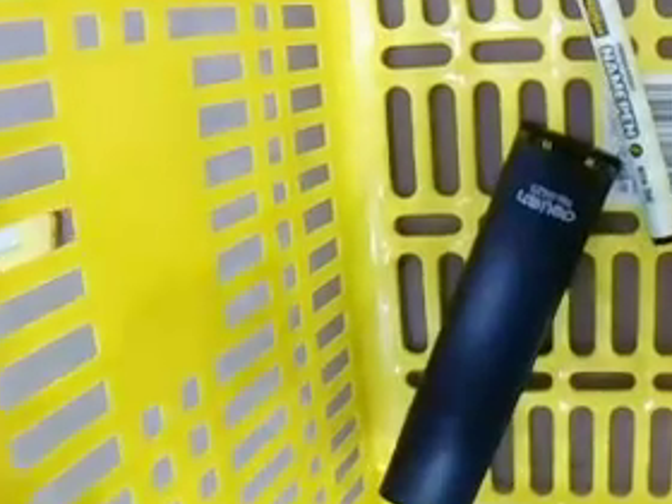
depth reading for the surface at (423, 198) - 27.6 centimeters
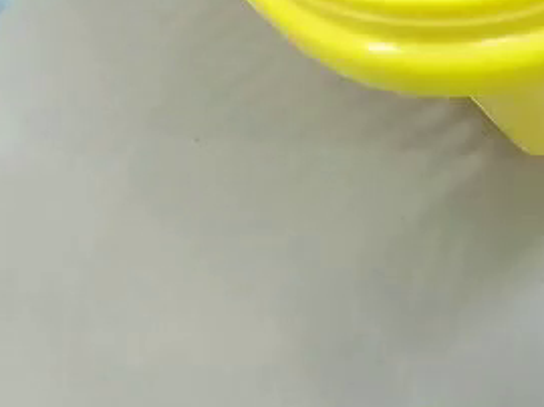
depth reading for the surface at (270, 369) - 26.0 centimeters
